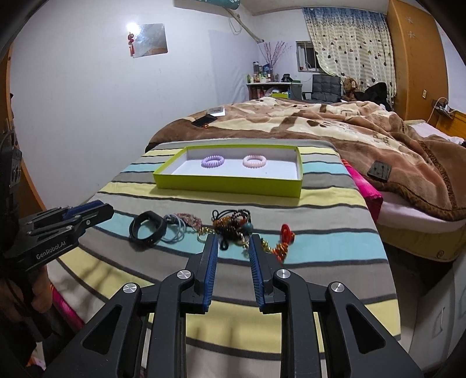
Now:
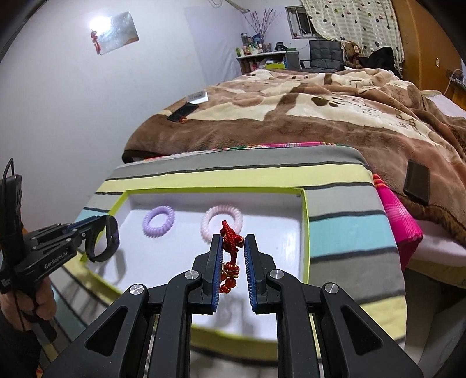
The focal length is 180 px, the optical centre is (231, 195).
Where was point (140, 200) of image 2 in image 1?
[196, 153]
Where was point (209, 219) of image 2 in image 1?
[246, 160]
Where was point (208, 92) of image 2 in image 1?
[225, 108]
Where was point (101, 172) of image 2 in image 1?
[114, 165]
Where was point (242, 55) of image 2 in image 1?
[251, 82]
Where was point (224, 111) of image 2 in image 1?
[239, 124]
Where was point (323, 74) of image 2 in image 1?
[320, 104]
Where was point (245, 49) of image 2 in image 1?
[255, 77]
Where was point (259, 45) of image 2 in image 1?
[268, 75]
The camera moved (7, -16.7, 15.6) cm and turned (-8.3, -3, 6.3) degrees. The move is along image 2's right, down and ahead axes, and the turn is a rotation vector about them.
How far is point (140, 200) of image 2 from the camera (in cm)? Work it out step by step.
In image 1: (196, 153)
Lens distortion: too large to triangulate
Estimated depth ≈ 27.0 cm
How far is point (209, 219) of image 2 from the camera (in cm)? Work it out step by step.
In image 1: (246, 160)
Lens distortion: small
Without the rotation = (246, 160) rotated by (8.3, 3, -6.3) degrees = (251, 130)
Shift in y = 130 - 219 = -89 px
Pixels from centre = 130 - 195 = -65 px
Depth = (focal length × move down - pixels from centre × move ahead) / shift = (180 × (-16.7) - (-65) × 15.6) / (-89) = (-3006 - (-1014)) / (-89) = -1992 / (-89) = 22.4 cm
